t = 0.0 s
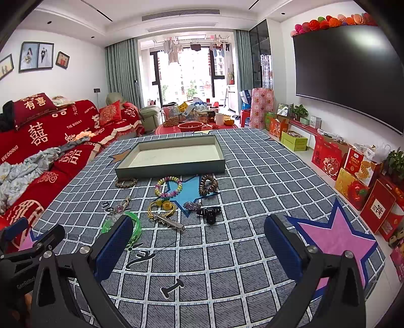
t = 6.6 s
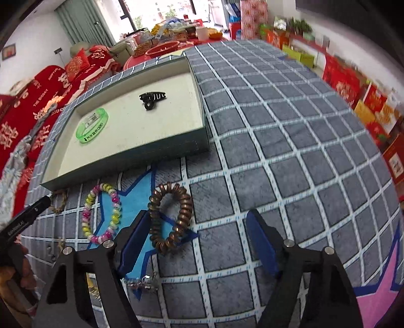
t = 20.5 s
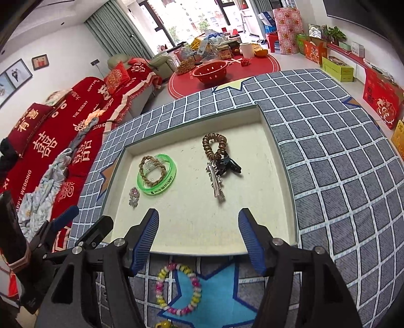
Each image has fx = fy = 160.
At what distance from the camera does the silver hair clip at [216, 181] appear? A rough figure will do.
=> 202 mm.
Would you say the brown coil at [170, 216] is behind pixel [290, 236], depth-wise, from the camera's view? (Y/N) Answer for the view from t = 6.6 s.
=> Y.
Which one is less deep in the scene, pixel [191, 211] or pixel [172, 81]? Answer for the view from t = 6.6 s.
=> Pixel [191, 211].
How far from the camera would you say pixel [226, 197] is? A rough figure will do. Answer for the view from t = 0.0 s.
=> 302 mm.
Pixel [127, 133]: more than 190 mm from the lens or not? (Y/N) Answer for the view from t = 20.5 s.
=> Y.
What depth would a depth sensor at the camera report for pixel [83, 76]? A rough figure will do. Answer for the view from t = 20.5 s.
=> 1613 mm.
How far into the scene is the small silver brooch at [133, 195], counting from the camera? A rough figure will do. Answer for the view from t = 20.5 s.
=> 251 mm.
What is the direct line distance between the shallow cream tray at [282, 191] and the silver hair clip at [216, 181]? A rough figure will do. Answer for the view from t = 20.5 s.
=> 87 mm.
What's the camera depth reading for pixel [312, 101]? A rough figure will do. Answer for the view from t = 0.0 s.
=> 1671 mm.
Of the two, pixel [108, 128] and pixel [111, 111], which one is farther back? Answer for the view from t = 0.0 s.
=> Pixel [111, 111].
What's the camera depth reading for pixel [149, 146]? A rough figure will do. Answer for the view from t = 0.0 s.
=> 556 mm.
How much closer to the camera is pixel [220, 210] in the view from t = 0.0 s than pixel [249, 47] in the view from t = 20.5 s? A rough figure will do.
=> 391 mm.
